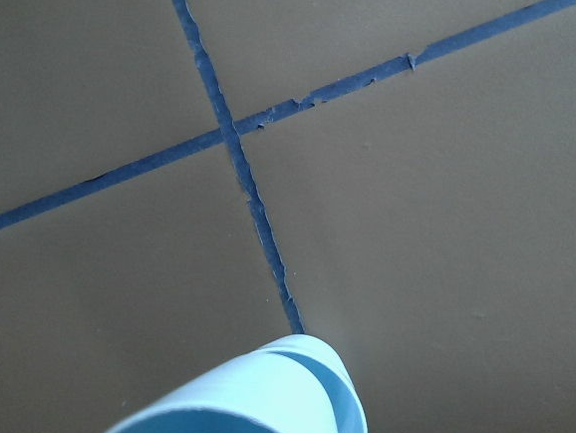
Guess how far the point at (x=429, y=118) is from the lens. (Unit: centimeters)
28.8
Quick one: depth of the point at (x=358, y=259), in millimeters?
291
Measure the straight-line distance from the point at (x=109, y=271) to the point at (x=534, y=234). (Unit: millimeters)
273
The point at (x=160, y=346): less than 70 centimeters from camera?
yes
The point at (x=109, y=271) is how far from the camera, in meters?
0.310
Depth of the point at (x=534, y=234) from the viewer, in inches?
10.9
